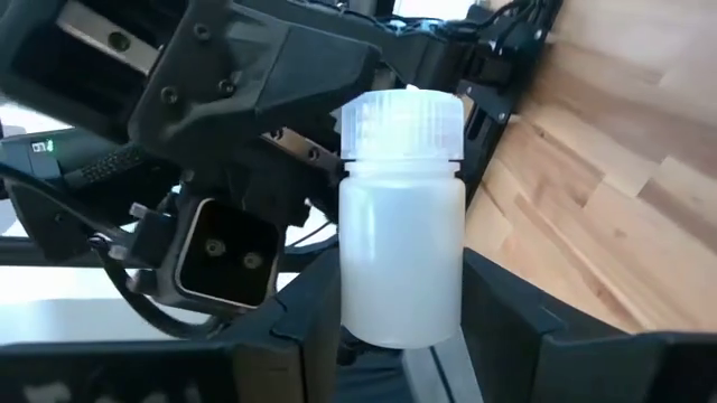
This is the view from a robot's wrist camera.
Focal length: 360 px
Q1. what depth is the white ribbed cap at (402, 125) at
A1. 89 mm

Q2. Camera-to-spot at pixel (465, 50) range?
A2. 459 mm

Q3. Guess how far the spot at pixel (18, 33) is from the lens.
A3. 109 mm

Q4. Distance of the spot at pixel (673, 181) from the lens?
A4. 307 mm

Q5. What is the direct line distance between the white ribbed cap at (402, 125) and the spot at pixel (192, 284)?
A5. 106 mm

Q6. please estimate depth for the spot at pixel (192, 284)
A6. 141 mm

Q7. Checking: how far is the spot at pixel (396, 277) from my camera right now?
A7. 89 mm

